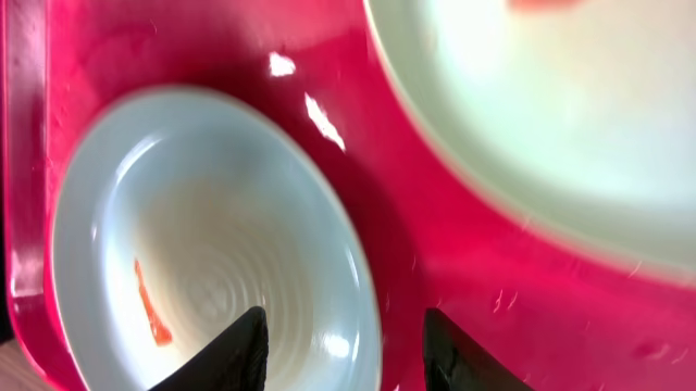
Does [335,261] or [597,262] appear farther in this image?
[335,261]

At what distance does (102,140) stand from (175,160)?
0.049m

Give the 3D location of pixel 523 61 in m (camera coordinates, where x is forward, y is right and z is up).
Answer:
(0.107, 0.054, 0.040)

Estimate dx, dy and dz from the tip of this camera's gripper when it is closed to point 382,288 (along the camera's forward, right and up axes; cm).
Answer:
(4.0, 1.4, -0.1)

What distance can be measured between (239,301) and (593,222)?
0.458 feet

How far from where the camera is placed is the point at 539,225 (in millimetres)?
111

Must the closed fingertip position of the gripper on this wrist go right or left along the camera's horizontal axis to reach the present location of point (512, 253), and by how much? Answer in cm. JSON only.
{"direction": "right", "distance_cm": 5.5}

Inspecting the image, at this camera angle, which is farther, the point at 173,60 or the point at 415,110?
the point at 173,60

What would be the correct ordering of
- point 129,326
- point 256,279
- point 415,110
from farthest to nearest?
point 129,326 → point 256,279 → point 415,110

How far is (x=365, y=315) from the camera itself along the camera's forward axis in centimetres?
13.6

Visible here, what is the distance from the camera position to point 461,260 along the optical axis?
122mm

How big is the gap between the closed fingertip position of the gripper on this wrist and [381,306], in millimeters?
44

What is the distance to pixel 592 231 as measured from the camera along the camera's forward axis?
10.5 centimetres

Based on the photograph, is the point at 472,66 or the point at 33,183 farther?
the point at 33,183

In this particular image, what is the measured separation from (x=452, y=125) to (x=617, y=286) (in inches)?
2.74

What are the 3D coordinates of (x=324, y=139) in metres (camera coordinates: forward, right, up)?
(0.137, -0.008, 0.021)

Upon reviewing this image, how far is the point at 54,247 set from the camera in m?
0.200

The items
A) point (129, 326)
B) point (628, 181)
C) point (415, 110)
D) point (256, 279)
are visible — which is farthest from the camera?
point (129, 326)

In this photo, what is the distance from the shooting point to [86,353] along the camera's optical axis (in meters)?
0.202

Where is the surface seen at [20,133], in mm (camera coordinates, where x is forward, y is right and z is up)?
(203, -189, 36)

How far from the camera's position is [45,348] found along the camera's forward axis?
22.3cm

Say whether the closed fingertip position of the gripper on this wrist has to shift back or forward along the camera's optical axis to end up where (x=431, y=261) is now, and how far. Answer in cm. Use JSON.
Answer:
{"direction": "forward", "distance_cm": 3.2}

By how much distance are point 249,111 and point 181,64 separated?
46 millimetres

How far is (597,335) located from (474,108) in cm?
8.1

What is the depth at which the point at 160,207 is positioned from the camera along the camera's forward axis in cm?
17.3

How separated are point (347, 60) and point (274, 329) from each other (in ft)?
0.380

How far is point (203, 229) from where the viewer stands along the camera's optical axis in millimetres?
163
